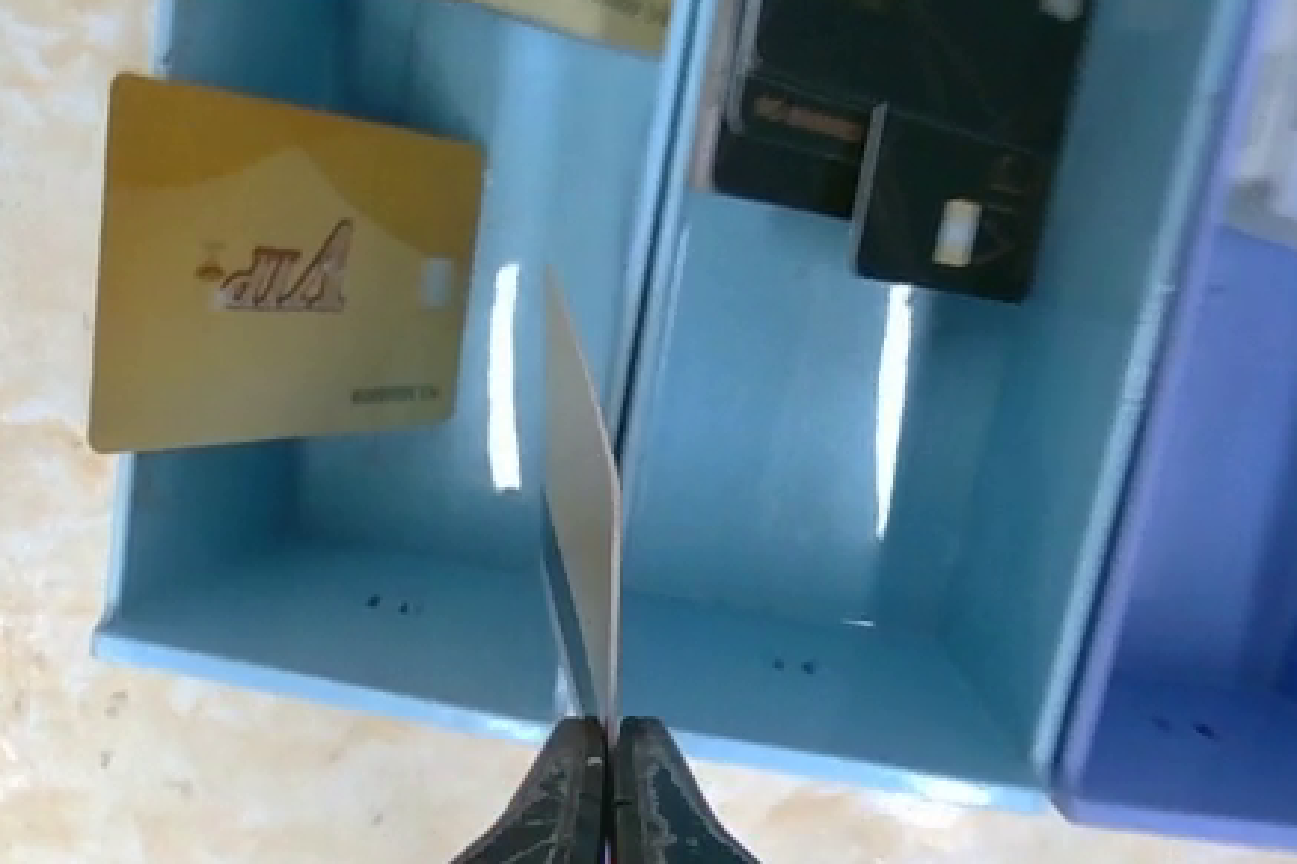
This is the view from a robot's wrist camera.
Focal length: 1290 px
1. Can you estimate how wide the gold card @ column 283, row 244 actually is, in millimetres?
53 millimetres
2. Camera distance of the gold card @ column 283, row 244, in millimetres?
206 millimetres
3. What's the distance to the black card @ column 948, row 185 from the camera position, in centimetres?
22.3 centimetres
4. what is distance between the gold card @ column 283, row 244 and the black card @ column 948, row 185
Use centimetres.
11.3 centimetres
